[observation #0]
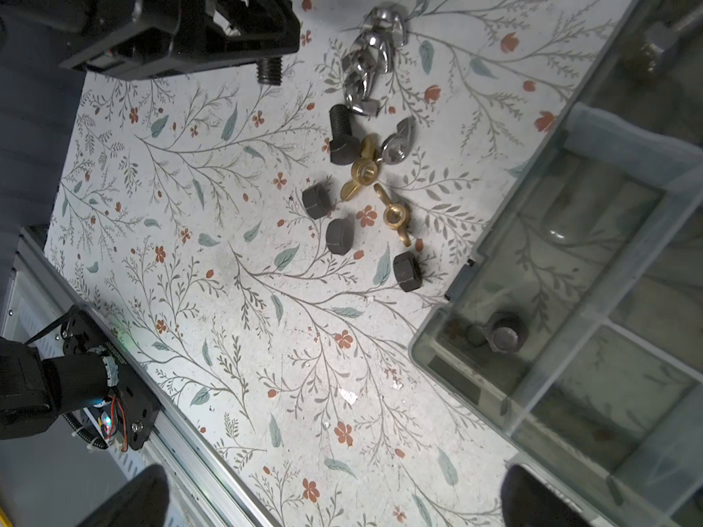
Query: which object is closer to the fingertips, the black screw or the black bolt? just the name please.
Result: the black bolt
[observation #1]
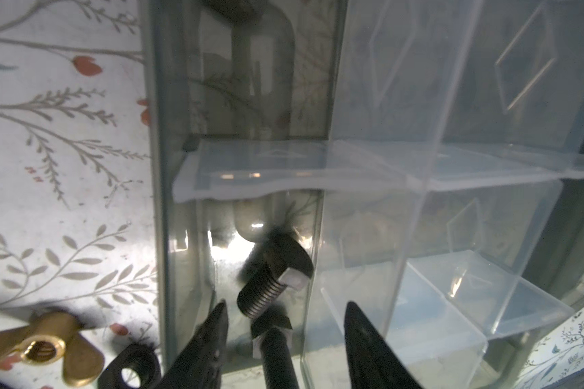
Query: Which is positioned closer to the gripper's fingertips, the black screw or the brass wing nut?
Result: the black screw
